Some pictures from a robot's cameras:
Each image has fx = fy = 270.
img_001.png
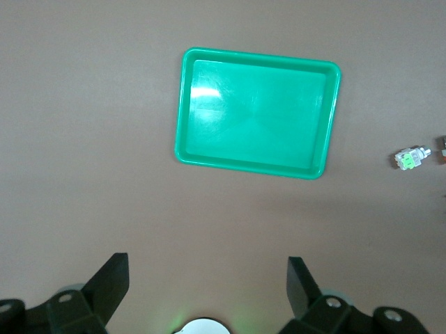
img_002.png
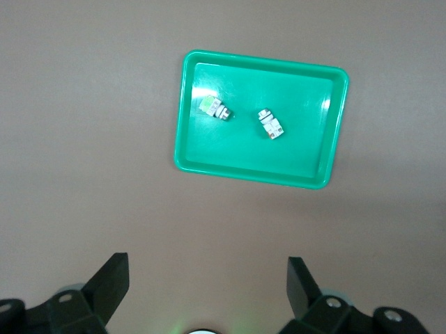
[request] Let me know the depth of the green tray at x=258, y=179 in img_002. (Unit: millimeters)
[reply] 586
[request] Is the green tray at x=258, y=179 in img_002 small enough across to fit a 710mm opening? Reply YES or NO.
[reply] YES
